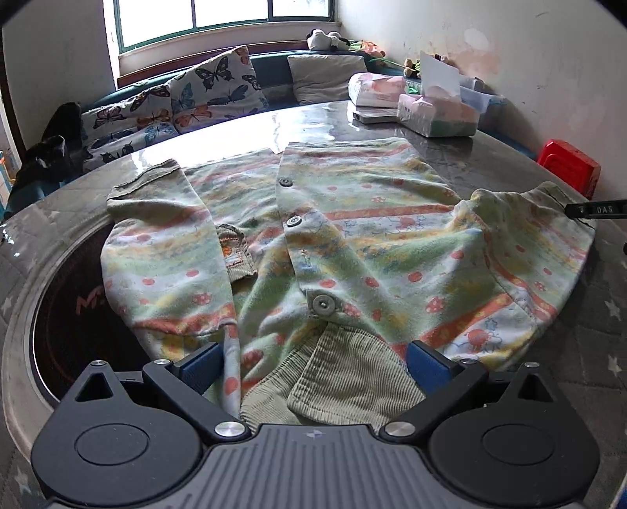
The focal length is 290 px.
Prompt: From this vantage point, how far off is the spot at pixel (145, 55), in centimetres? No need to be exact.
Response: It's about 154cm away.

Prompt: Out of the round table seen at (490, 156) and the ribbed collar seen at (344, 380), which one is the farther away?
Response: The round table is further.

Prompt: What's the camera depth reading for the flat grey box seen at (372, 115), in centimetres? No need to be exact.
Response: Estimated at 44cm.

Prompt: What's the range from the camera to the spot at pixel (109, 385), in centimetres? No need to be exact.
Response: Approximately 7cm.

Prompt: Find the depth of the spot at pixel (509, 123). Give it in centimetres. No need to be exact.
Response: The depth is 132cm.

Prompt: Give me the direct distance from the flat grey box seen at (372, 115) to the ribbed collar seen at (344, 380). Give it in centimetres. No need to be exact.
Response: Roughly 45cm in a straight line.

